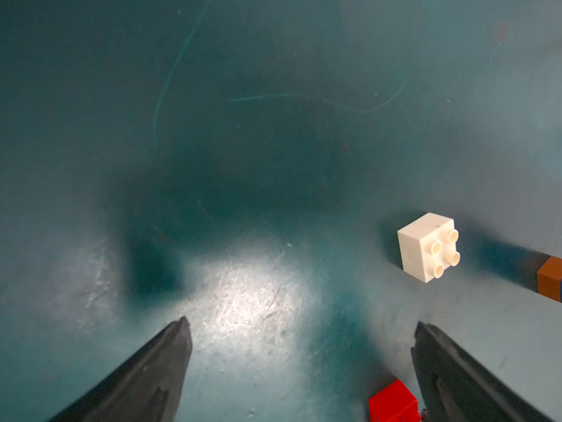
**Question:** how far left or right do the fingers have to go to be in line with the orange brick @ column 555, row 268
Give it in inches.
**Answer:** 10.7 to the right

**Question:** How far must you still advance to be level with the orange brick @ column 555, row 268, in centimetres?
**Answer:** 13.5

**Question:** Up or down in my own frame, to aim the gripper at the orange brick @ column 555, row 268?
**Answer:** down

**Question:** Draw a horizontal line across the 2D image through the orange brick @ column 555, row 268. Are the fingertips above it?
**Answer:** no

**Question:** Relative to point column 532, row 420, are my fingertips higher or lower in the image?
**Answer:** higher

